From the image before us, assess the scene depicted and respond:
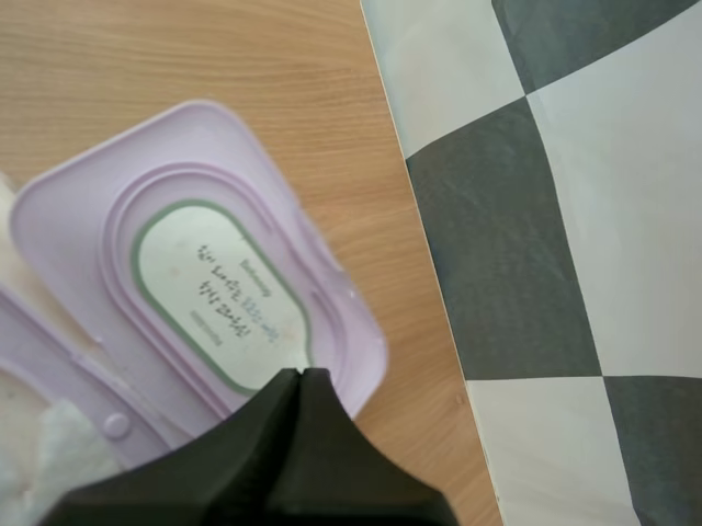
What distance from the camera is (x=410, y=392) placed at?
25.4 cm

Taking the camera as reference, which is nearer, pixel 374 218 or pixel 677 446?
pixel 677 446

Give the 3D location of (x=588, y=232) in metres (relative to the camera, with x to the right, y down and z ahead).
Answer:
(0.121, -0.018, 0.218)

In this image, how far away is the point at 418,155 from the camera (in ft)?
0.931

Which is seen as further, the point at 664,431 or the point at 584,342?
the point at 584,342

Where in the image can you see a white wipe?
(49, 444)

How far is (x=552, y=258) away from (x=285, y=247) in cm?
14.5

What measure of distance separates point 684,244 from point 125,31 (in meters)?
0.269

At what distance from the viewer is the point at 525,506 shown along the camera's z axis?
264 millimetres

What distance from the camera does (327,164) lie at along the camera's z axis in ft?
0.823

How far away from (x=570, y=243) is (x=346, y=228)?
123mm

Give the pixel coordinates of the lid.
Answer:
(208,273)

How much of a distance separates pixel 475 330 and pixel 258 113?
185 millimetres

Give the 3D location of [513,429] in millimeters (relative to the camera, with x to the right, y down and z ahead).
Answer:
(100, 101, 263)

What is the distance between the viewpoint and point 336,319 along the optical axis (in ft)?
0.720

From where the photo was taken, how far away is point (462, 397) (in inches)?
10.95

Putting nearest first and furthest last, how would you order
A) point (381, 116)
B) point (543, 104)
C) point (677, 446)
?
point (677, 446)
point (543, 104)
point (381, 116)

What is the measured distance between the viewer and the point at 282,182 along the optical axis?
9.01 inches

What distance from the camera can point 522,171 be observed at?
0.239 m
